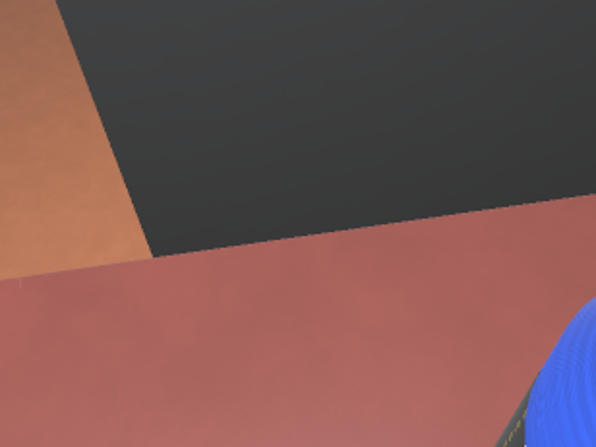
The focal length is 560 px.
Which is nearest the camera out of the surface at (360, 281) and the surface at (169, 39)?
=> surface at (360, 281)
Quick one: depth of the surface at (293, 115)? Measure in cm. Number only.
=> 67.5
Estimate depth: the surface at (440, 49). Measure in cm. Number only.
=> 63.8
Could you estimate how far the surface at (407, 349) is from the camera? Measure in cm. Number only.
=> 25.9
